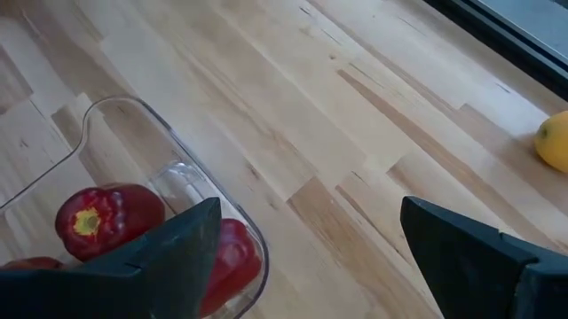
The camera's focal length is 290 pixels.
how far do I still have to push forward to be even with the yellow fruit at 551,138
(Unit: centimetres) 14.5
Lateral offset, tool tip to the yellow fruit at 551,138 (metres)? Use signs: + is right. 0.217
